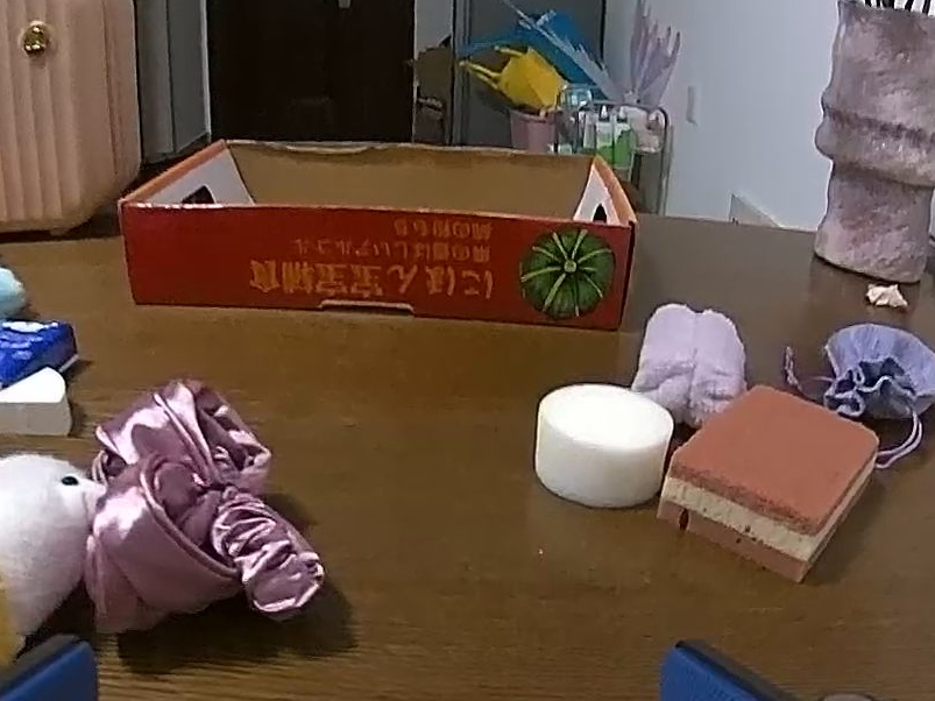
Prompt: To pick up the white round sponge at (604, 444), how wide is it across?
Response: roughly 6 centimetres

Prompt: Looking at this photo, what's the depth of the white round sponge at (604, 444)?
Response: Depth: 35 centimetres.

Prompt: Check which of the lavender cloth at (692, 354) and the red cardboard box at (381, 273) is farther from the camera.
Response: It's the red cardboard box.

Prompt: Which one is more in the foreground, the layered sponge at (771, 476) or the purple pouch at (882, 372)?
Response: Should be the layered sponge.

